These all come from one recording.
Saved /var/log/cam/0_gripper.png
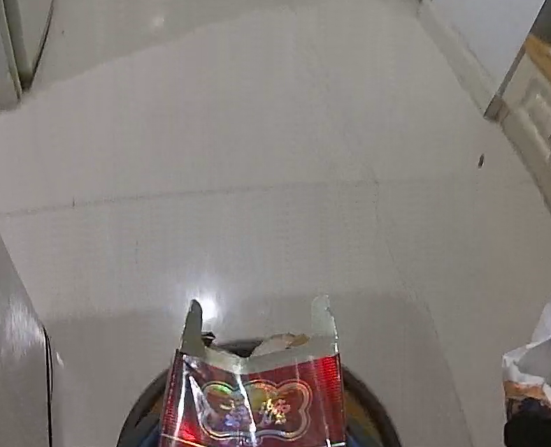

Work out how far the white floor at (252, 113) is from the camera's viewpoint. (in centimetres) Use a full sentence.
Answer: As far as I can tell, the white floor at (252, 113) is 105.2 cm from the camera.
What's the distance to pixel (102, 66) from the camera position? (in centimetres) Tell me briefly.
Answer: Pixel (102, 66) sits 109.3 cm from the camera.
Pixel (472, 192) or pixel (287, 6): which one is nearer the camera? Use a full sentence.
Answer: When pixel (472, 192) and pixel (287, 6) are compared by distance to the camera, the closer is pixel (472, 192).
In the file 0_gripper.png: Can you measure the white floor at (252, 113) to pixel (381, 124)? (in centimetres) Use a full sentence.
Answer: Going straight from the white floor at (252, 113) to pixel (381, 124) covers 27.6 cm.
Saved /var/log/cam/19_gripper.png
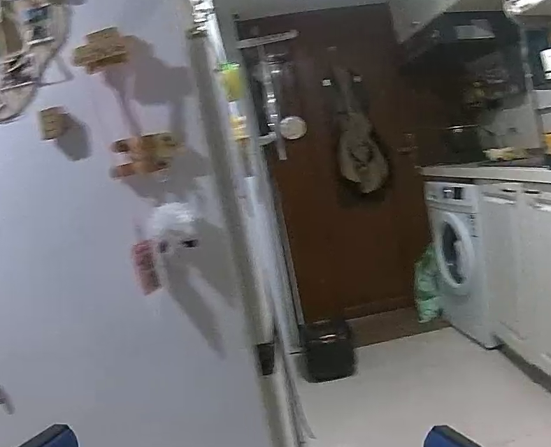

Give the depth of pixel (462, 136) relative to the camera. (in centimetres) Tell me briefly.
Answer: Pixel (462, 136) is at a depth of 270.3 cm.
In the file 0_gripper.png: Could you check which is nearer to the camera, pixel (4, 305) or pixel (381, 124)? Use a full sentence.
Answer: Of pixel (4, 305) and pixel (381, 124), the lower depth value goes to pixel (4, 305).
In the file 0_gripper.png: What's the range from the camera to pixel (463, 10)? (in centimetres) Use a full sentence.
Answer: The estimated depth of pixel (463, 10) from the camera is 124.5 cm.
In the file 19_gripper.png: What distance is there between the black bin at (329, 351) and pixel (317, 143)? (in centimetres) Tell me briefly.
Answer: Straight-line distance, the black bin at (329, 351) to pixel (317, 143): 125.0 cm.
